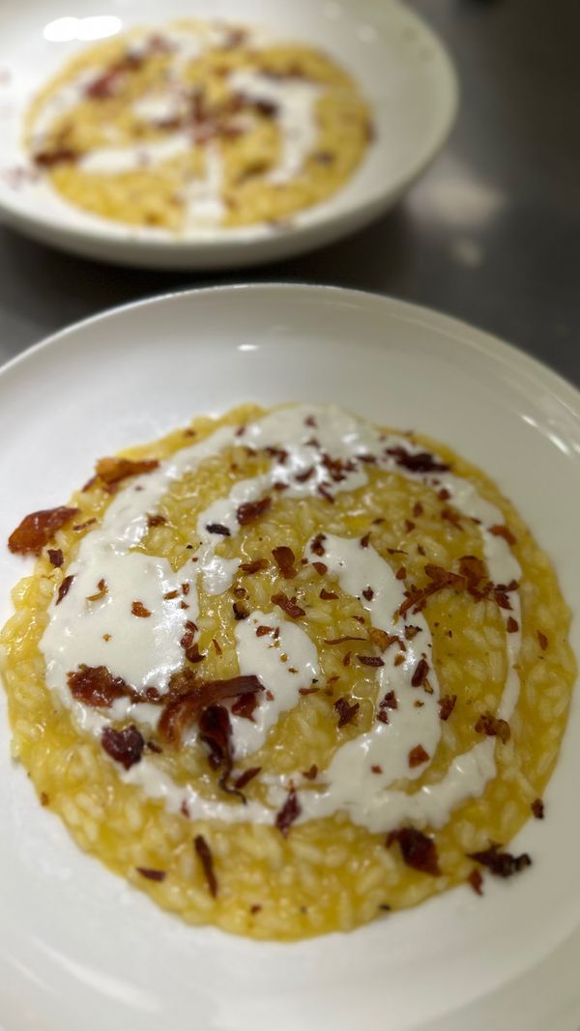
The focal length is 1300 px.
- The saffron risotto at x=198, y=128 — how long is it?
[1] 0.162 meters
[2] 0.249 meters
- 1
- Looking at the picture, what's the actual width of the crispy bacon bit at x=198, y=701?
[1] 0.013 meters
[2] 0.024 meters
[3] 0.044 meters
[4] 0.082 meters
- 1
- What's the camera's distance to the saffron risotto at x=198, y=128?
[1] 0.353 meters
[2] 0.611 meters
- 2
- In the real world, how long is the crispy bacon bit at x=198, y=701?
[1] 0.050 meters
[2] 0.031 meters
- 2
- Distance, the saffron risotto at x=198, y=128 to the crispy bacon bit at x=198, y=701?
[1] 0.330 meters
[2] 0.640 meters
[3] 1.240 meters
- 1
